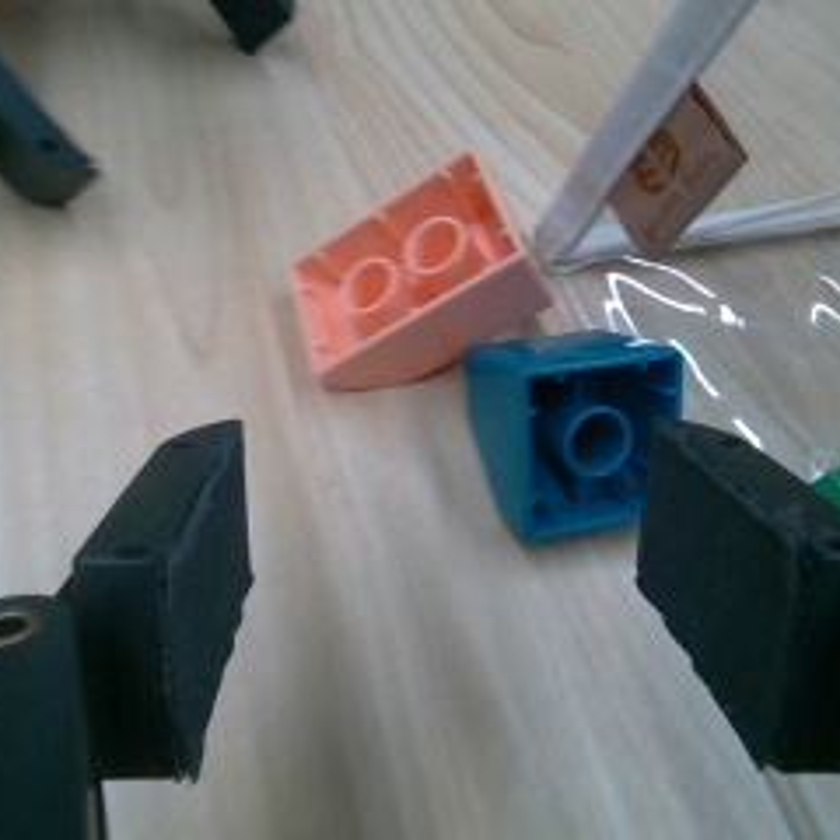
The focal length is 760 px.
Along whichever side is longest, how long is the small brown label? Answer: ~2.8 centimetres
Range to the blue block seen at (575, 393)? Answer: ~14.0 centimetres
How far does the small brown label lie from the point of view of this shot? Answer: ~14.3 centimetres
